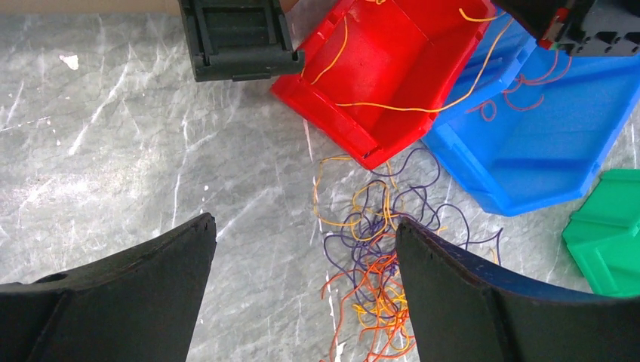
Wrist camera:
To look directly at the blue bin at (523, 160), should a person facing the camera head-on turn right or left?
left
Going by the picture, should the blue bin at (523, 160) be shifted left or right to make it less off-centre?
left
